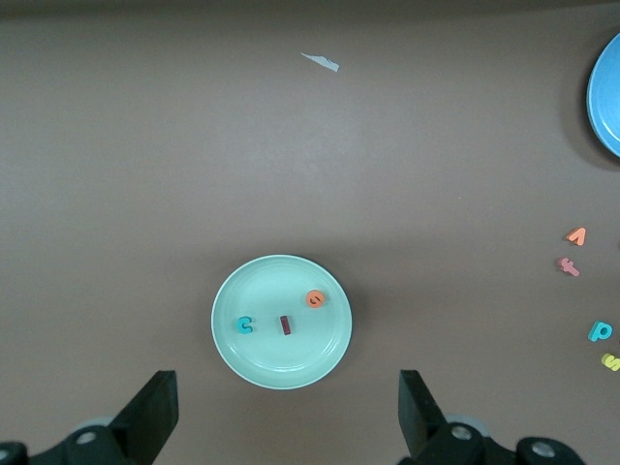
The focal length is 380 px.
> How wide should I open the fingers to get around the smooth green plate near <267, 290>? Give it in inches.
Around 7.7in across.
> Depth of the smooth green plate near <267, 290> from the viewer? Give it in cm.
Close to 54.1cm.
